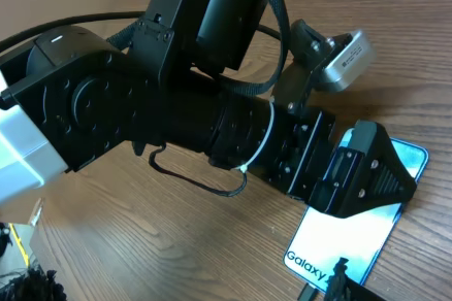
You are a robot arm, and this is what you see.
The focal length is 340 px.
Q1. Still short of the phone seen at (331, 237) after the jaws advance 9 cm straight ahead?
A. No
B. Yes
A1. B.

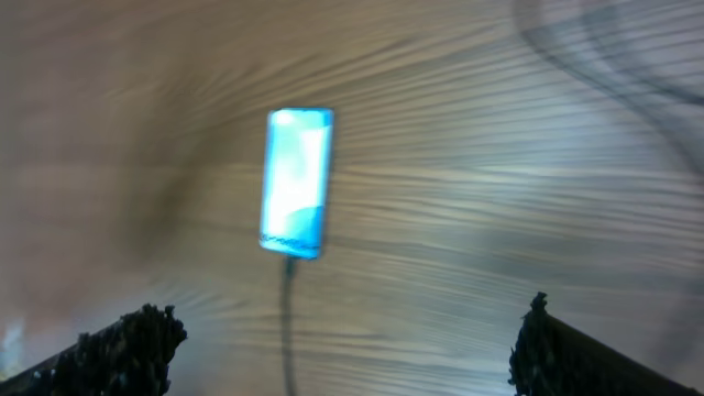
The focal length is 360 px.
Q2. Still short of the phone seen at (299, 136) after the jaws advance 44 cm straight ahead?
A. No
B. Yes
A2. A.

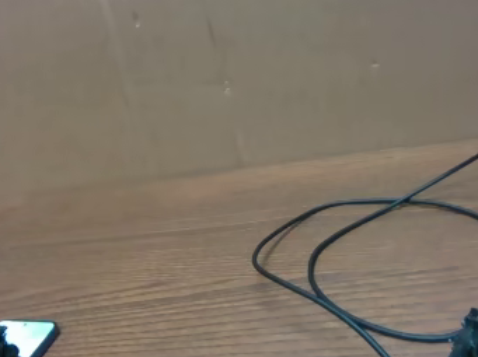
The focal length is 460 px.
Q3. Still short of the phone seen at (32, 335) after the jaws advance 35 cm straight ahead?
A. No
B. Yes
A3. A.

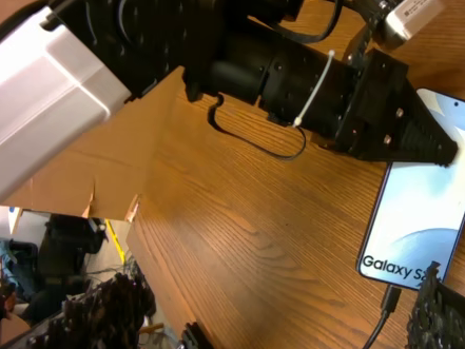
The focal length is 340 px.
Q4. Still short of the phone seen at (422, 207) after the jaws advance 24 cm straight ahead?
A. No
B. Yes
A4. A.

